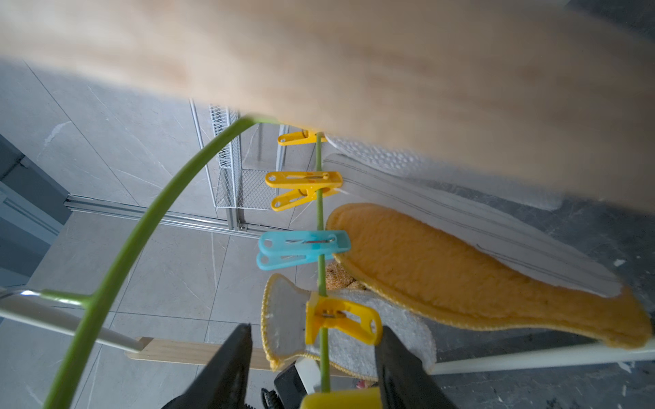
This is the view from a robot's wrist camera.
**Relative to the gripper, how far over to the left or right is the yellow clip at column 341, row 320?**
0.012 m to the right.

